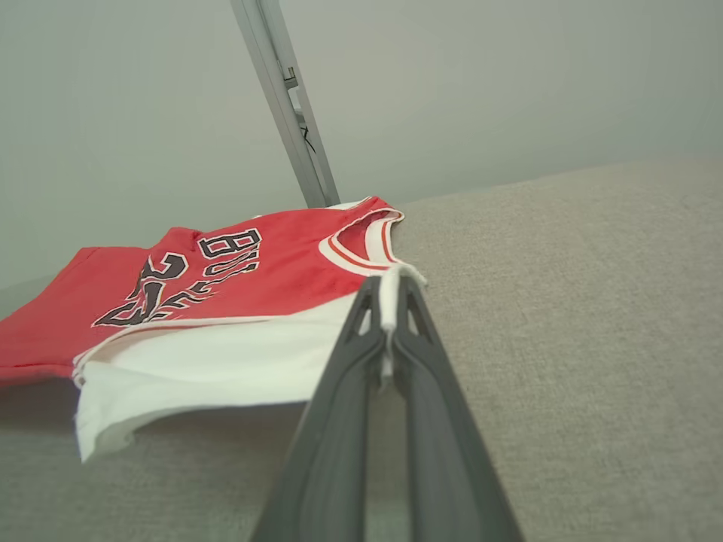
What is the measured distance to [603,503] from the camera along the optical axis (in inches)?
5.13

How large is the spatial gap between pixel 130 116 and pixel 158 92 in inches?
3.01

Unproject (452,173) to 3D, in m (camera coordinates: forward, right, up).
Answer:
(0.681, 0.171, 0.185)

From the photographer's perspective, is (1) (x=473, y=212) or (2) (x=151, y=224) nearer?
(1) (x=473, y=212)

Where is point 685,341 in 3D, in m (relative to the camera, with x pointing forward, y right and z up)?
(0.171, 0.164, -0.036)

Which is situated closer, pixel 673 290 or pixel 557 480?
pixel 557 480

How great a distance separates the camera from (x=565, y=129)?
60.8 centimetres

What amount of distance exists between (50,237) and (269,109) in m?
0.60

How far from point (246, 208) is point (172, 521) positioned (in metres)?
0.65

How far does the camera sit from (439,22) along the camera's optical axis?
55.3cm

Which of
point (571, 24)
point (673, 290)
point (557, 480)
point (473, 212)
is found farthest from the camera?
point (571, 24)

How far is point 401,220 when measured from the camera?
1.168ft

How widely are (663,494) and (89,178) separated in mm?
946

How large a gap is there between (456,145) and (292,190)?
32.1 centimetres

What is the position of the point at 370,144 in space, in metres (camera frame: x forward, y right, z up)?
(0.672, 0.016, 0.233)

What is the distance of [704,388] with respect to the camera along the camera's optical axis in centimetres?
15.1

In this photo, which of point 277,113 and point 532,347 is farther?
point 277,113

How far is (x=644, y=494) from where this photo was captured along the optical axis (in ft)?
0.42

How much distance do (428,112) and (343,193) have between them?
220 mm

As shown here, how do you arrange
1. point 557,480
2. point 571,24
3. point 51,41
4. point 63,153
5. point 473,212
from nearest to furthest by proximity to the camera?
point 557,480, point 473,212, point 571,24, point 51,41, point 63,153

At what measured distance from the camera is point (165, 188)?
2.470 ft

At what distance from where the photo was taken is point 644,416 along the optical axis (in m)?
0.15

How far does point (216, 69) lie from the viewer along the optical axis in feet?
2.05
